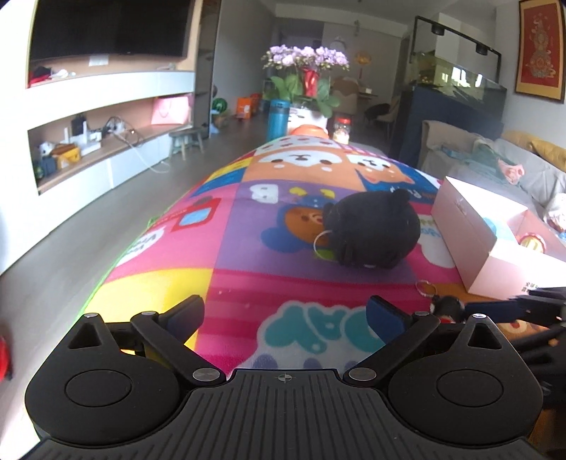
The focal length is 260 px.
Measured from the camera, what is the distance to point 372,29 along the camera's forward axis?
3.975m

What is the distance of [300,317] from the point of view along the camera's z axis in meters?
0.186

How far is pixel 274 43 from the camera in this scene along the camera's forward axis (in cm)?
455.3

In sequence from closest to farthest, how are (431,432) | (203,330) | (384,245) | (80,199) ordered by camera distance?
(431,432), (203,330), (384,245), (80,199)

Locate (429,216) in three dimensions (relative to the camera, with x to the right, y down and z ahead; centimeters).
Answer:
(23.1, -2.7, 37.6)

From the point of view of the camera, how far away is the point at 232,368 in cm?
14.0

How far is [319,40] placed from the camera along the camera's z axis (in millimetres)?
4490

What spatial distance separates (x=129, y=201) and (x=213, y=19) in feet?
7.011

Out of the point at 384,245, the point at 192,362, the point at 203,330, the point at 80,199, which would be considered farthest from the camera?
the point at 80,199

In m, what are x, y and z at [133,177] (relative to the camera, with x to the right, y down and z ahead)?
(-1.065, -0.396, 1.625)

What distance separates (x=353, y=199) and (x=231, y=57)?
12.369ft

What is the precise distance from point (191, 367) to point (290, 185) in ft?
1.076

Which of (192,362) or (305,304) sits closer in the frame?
(192,362)

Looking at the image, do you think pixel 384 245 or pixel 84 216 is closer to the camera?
pixel 384 245

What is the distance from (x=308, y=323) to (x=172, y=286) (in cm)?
10.9

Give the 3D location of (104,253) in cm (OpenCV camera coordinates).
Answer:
(-79.9, 9.0, 97.9)

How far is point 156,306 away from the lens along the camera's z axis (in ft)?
0.572

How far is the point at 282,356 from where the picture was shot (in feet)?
0.506

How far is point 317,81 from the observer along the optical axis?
1.113 metres

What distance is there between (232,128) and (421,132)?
228.5 centimetres

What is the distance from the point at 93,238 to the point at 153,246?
1.114 m

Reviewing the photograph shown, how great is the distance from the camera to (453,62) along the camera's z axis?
8.371 ft

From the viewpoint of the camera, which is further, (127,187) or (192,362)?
(127,187)
